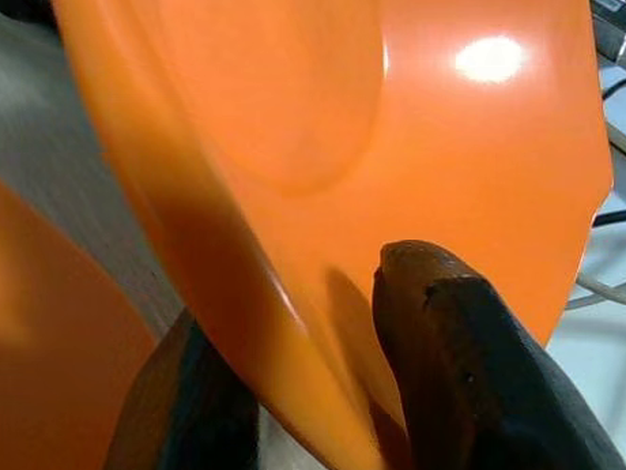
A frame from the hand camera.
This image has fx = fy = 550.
please estimate depth for the point at (622, 130)
roughly 402 mm
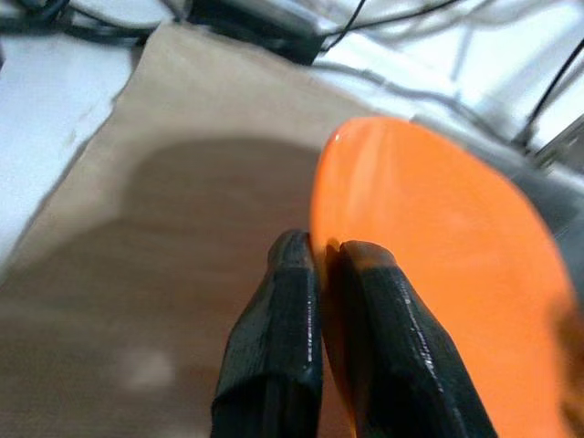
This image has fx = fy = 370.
please estimate depth for the point at (26, 399)
roughly 106 mm
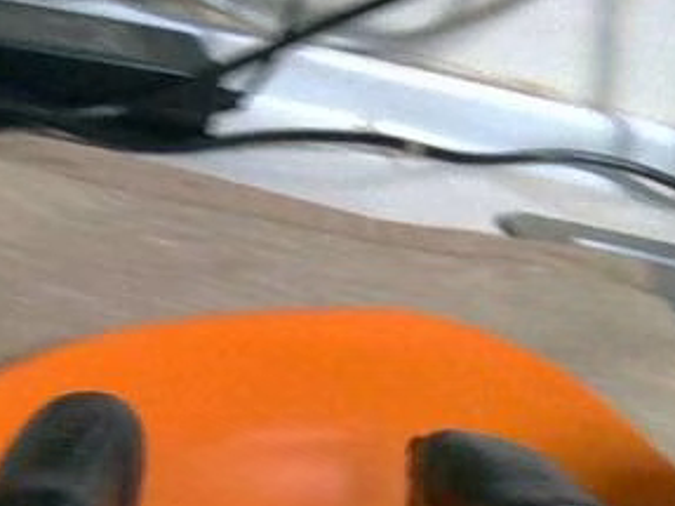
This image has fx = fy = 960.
please estimate depth for the point at (488, 302)
roughly 371 mm
